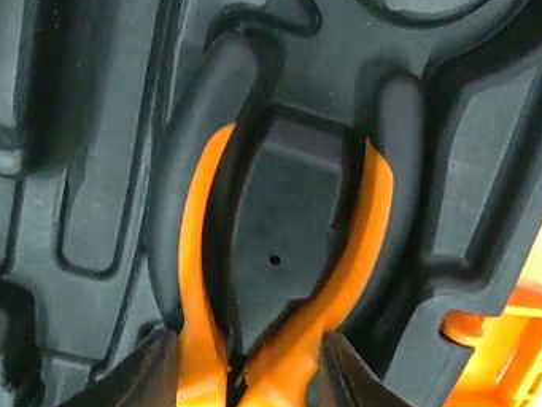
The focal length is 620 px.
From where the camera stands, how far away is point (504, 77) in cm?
11.9

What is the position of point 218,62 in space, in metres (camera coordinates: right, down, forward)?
(-0.010, -0.026, 0.121)

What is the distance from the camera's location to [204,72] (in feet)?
0.402

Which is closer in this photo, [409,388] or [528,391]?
[409,388]

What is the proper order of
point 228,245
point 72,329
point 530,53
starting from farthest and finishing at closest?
point 72,329 > point 228,245 > point 530,53

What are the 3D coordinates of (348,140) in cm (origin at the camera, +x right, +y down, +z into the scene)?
(1.7, -1.3, 13.4)

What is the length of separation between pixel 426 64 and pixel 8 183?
10.0 cm

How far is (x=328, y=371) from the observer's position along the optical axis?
116mm

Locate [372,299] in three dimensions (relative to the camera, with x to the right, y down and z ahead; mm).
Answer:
(23, 22, 138)

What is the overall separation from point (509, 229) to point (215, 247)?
0.062m

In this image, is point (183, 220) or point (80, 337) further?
point (80, 337)

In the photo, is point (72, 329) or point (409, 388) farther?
point (72, 329)

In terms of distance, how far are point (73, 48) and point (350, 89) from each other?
0.060 meters

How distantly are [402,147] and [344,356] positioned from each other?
0.044 meters

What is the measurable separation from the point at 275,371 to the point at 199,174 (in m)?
0.051

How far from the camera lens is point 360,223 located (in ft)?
0.437

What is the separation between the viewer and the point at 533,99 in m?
0.119

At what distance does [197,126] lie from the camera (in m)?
0.123

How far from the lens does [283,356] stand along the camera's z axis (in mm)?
143

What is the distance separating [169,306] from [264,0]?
6.6 centimetres

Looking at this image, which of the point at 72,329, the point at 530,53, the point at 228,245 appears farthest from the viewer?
the point at 72,329

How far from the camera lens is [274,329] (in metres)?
0.147

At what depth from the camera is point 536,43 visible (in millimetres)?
119
